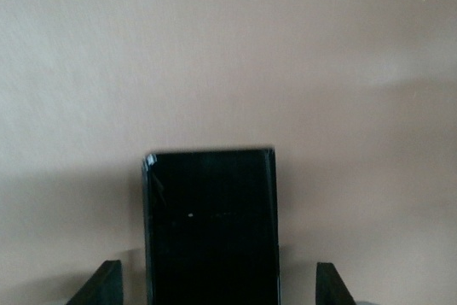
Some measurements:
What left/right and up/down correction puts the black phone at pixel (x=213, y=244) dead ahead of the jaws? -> 0.3 centimeters to the left, 1.5 centimeters up.
